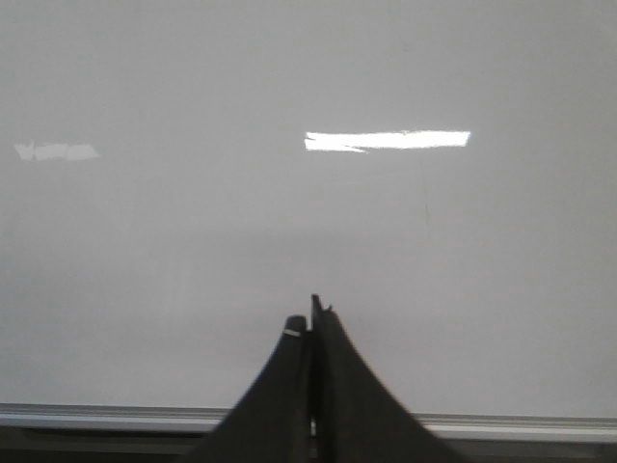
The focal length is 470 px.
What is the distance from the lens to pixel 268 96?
351 mm

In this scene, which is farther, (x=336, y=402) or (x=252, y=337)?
(x=252, y=337)

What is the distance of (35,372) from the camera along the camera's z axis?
0.381m

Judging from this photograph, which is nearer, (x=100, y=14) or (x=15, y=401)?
(x=100, y=14)

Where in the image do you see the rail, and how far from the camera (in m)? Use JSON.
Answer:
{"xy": [96, 417], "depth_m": 0.378}

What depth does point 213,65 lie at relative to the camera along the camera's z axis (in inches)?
13.86

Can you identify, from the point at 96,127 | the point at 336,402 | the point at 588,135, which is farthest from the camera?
the point at 96,127

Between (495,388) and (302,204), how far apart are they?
19.8 cm

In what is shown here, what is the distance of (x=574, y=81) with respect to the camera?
33.4 cm

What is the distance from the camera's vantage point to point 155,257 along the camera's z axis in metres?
0.366

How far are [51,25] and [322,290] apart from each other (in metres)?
0.284

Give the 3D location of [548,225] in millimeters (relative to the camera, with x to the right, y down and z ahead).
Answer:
(173, 3, 343)

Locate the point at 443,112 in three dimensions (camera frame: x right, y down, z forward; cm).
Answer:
(9.9, -7.7, 34.2)

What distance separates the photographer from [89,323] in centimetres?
37.4

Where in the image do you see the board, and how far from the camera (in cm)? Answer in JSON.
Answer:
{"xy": [192, 251], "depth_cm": 36.3}

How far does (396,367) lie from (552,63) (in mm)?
245

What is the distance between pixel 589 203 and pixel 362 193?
160mm

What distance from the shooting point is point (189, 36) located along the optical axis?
35.2cm

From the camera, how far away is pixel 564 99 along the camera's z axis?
33.5 cm
